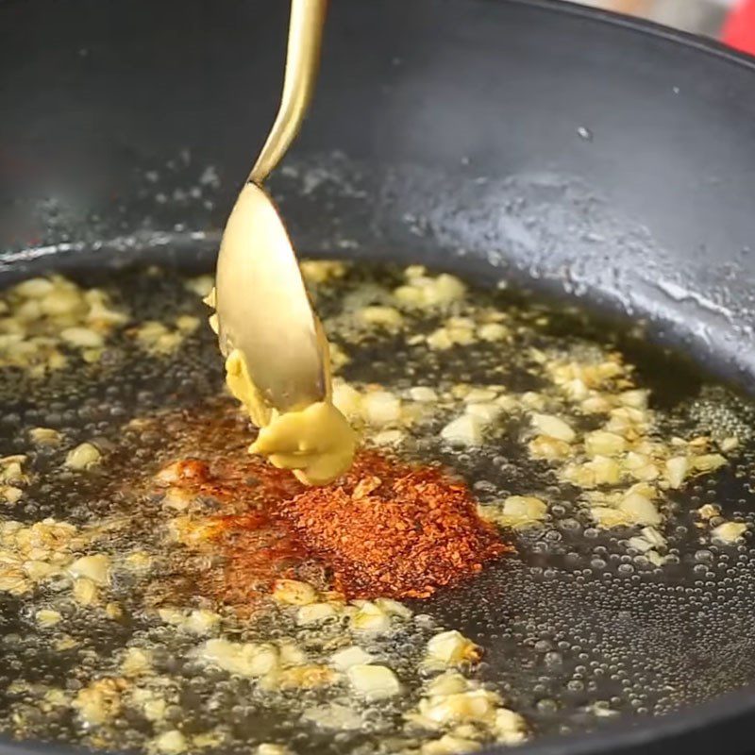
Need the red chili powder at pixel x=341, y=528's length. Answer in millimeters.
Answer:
Roughly 70 millimeters.
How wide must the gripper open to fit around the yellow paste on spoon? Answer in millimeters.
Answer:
About 19 millimeters across.
